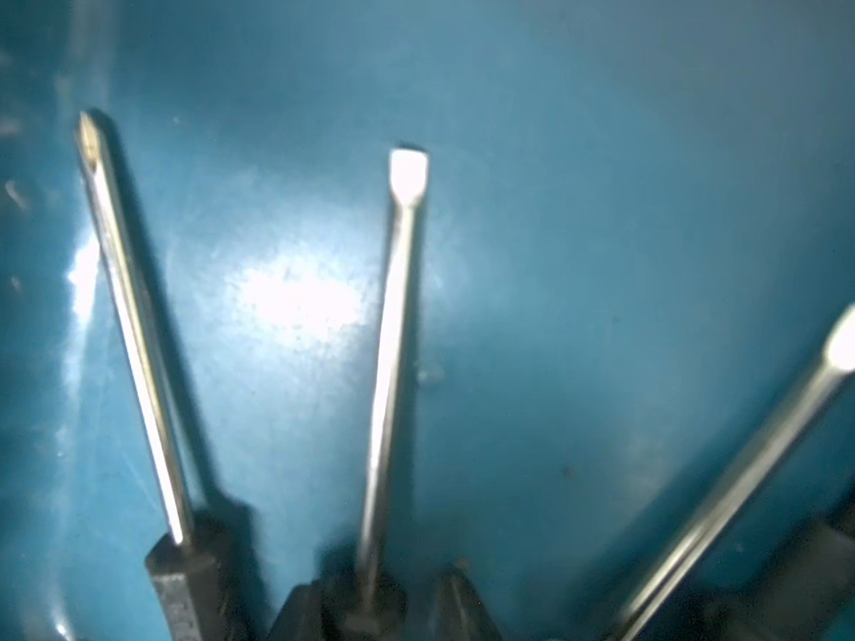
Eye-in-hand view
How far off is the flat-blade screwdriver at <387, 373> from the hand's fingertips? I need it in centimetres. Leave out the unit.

4.6

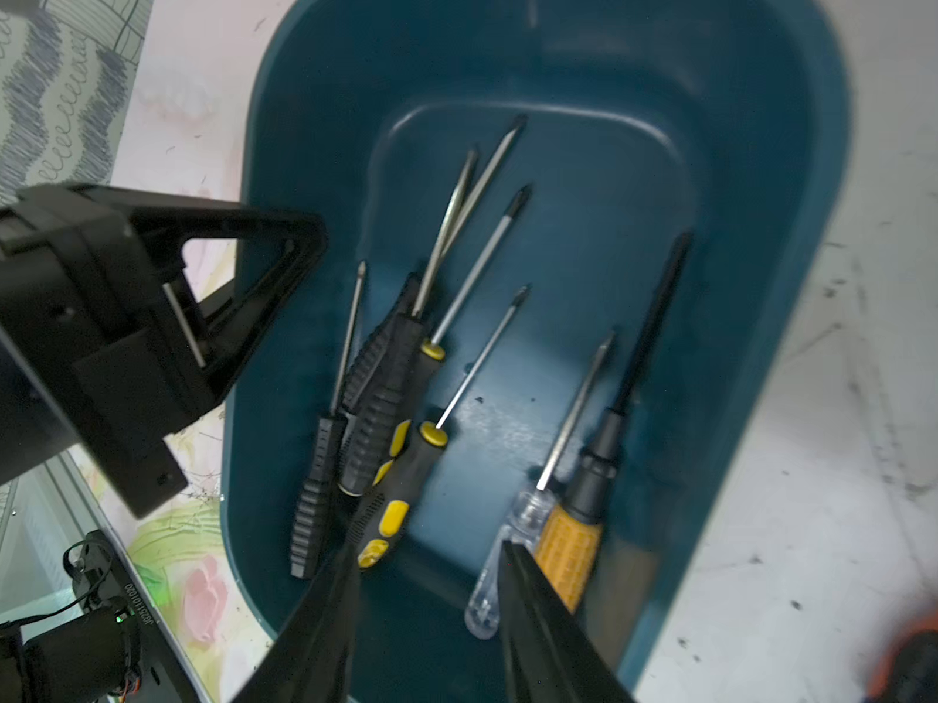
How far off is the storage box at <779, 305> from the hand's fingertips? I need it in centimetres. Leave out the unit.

9.7

